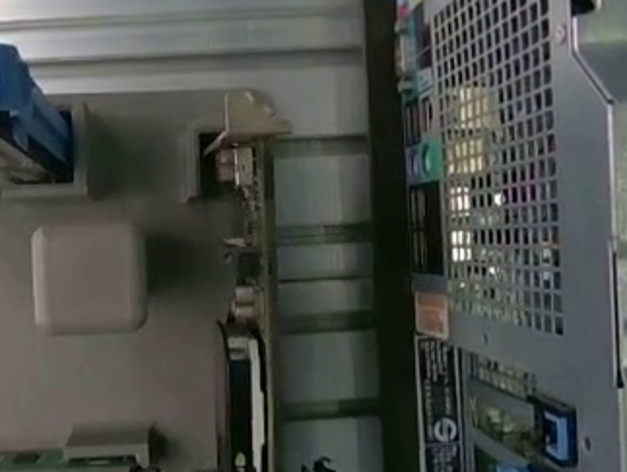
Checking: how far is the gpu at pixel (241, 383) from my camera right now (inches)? ~10.0 in.
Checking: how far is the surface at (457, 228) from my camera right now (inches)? ~11.0 in.
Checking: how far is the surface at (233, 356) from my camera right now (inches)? ~10.0 in.
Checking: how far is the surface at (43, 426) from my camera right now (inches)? ~12.2 in.
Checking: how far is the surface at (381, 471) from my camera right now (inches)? ~13.4 in.
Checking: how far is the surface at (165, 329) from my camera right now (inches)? ~12.7 in.
